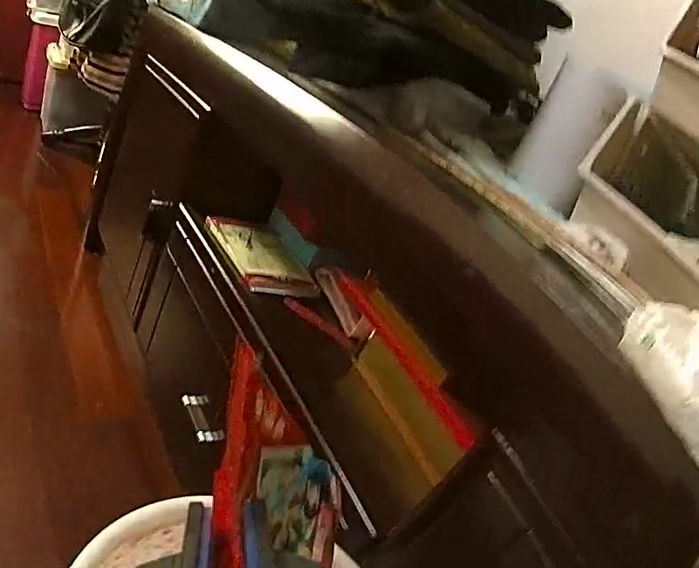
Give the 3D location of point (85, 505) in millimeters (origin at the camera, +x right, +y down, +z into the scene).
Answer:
(-394, 331, 688)

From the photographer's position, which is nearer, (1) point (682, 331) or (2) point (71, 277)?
(1) point (682, 331)

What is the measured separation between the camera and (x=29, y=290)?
3.349ft

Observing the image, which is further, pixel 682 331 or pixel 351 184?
pixel 351 184

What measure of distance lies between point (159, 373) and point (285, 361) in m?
0.339

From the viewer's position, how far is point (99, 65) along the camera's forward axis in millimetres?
1394

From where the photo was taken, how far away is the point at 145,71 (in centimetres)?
99.3

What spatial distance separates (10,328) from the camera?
0.904 metres

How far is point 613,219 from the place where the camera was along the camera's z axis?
19.88 inches

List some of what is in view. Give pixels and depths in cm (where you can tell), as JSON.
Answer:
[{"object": "long dark wooden cabinet", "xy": [402, 186], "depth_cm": 45.4}, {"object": "red snack wrapper", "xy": [241, 430]}]

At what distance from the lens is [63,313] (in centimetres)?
101.4

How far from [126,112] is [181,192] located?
40.4cm

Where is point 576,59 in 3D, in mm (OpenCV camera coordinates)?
(290, -283, 584)

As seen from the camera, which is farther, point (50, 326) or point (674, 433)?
point (50, 326)

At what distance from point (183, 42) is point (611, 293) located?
78.2cm

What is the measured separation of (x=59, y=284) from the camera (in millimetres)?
1088

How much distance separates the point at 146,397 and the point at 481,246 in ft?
2.339

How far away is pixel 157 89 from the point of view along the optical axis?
36.43 inches
